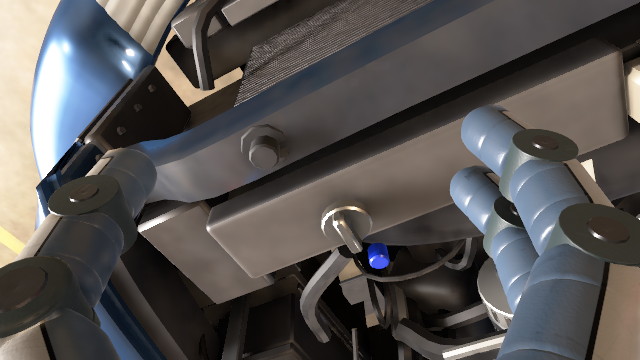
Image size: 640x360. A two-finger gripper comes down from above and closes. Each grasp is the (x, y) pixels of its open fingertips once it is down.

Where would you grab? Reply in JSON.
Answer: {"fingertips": [[253, 173], [282, 121]]}

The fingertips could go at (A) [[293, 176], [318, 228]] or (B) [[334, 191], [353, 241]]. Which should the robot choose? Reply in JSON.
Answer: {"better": "B", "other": "slips"}

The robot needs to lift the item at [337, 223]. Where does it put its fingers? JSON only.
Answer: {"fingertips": [[310, 221], [379, 213]]}

